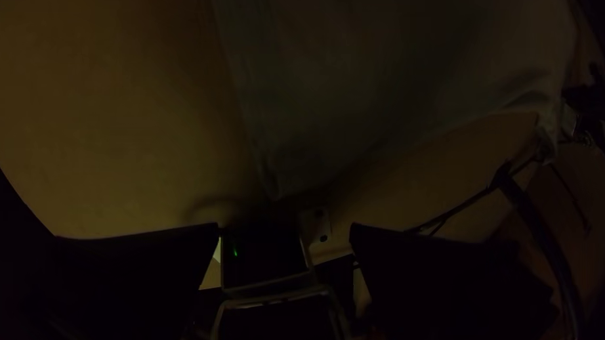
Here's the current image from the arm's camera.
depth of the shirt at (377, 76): 124 millimeters
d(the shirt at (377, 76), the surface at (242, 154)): 97 millimeters
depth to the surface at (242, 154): 139 millimeters
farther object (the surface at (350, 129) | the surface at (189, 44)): the surface at (350, 129)
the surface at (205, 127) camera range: 121 millimeters
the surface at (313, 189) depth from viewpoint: 171 millimeters
